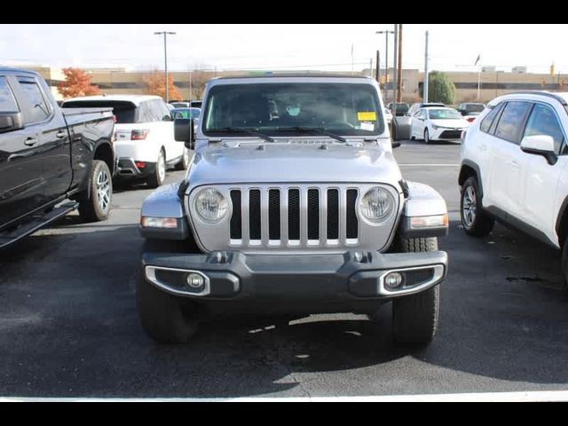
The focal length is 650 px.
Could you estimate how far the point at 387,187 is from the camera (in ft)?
13.0

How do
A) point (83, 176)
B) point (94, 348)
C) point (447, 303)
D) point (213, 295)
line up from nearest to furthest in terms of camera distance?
point (213, 295) → point (94, 348) → point (447, 303) → point (83, 176)

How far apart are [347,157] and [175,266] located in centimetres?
142

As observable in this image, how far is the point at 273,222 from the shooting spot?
3.94 metres

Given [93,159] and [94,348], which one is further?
[93,159]

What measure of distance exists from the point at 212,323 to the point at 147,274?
115 centimetres

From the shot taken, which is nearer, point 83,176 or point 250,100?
point 250,100

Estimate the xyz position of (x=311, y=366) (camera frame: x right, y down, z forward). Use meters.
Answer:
(0.18, 0.98, 4.16)

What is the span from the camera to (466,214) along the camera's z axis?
8000 mm

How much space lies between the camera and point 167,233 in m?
3.93

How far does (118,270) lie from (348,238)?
10.5 ft

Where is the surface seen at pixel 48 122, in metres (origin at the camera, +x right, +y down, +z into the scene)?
(-2.56, -0.98, 7.03)

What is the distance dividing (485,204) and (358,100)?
2.56 metres

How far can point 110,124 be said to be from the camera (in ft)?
29.6

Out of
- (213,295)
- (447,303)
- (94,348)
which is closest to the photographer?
(213,295)

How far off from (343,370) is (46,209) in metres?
4.31

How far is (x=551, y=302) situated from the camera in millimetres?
5430

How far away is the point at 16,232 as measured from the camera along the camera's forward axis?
6.05 metres

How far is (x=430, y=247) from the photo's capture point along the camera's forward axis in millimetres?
4113

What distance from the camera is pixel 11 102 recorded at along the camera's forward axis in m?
6.43

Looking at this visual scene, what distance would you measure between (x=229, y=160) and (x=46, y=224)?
309cm

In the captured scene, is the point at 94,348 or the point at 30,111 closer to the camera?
the point at 94,348

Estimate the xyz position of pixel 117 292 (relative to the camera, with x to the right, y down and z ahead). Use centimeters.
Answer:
(-146, 70, 569)
